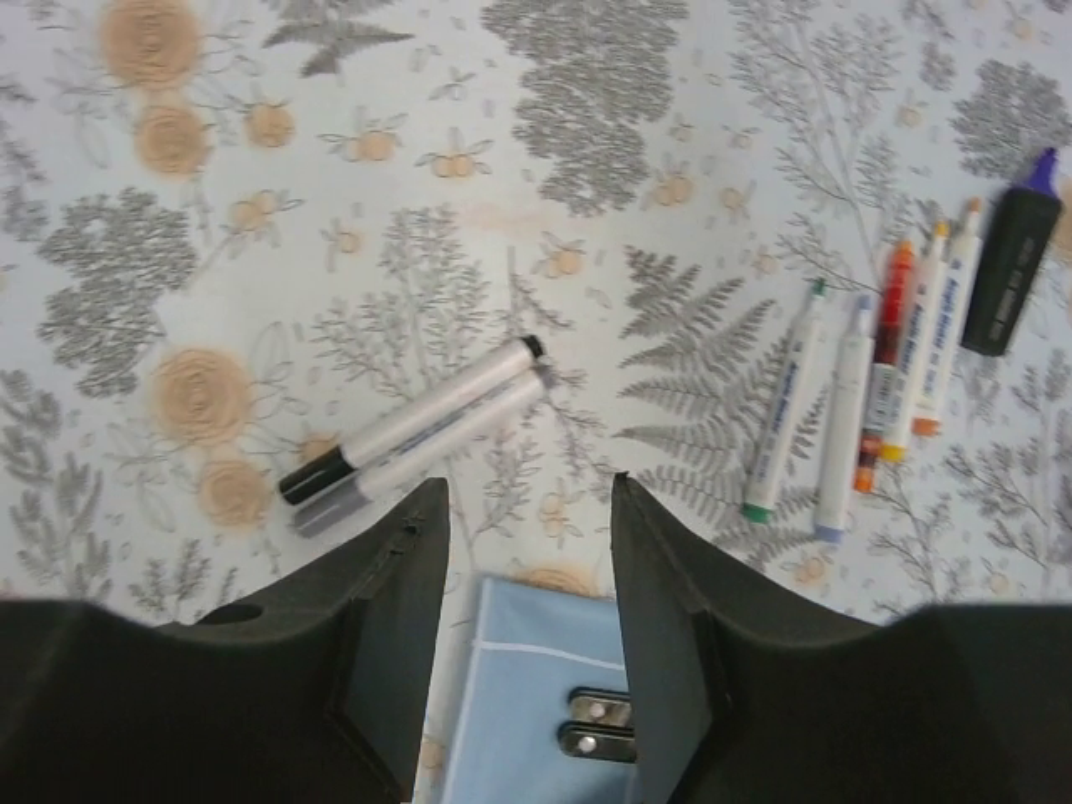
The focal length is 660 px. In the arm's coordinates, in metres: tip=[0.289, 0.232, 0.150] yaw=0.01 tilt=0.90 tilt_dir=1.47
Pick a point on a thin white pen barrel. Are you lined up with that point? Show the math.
Thin white pen barrel: pixel (511, 359)
Going straight down, the gripper lands at: (492, 462)
Error right in the image ~ 0.007 m
Error up in the image ~ 0.043 m
Image right, in the arm's axes = (cos(yaw), sin(yaw)) = (cos(0.01), sin(0.01)) = (1.000, 0.010)
Image up, in the arm's axes = (-sin(yaw), cos(yaw)) = (-0.010, 1.000)
Move = error right * image right + error up * image up = 0.007 * (1.000, 0.010) + 0.043 * (-0.010, 1.000) = (0.007, 0.043) m
Goal = tip + move = (0.289, 0.232) + (0.007, 0.043) = (0.296, 0.275) m
Length of the move = sqrt(0.007**2 + 0.043**2) = 0.044 m
Lined up (within 0.02 m)? 0.044 >= 0.02, so no
